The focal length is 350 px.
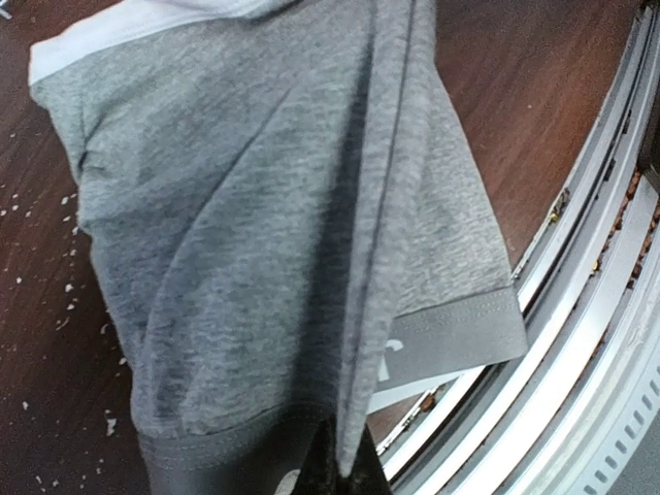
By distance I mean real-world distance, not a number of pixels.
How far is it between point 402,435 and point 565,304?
108 millimetres

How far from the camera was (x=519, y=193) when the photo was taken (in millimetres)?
156

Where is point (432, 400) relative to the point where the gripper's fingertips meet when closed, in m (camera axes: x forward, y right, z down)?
(0.065, 0.045, 0.019)

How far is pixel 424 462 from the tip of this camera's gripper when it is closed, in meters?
0.088

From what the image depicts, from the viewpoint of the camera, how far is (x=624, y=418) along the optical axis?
146mm

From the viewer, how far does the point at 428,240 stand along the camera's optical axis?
5.51 inches

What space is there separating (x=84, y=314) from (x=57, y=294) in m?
0.022

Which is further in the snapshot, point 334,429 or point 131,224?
point 131,224

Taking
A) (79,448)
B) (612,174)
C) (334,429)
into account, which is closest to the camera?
(334,429)

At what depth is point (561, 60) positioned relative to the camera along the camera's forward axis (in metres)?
0.167

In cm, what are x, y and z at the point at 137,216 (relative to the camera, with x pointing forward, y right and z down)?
(13.5, -8.9, -1.8)

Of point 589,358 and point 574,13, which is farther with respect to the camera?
point 574,13

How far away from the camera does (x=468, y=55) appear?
0.162m

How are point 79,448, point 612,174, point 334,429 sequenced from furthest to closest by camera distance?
point 612,174, point 79,448, point 334,429

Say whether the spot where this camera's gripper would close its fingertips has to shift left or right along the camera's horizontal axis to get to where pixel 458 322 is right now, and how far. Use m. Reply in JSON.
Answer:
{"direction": "right", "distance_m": 0.049}

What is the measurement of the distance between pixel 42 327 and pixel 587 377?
297mm

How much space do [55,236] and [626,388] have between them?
0.333 meters

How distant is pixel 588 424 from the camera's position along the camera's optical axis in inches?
5.70

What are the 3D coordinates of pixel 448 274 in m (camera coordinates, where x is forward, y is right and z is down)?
(0.140, 0.045, 0.007)

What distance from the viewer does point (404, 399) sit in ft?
0.467

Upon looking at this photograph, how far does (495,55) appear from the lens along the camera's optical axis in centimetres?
16.4

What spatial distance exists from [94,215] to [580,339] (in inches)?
9.98

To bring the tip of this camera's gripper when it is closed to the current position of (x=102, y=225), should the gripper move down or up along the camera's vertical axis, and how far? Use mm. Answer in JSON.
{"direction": "up", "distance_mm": 67}

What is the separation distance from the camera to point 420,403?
0.502 ft

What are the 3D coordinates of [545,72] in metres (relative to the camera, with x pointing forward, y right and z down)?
(0.165, 0.125, -0.113)

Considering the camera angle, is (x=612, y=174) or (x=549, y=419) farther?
(x=612, y=174)

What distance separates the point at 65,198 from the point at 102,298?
60 mm
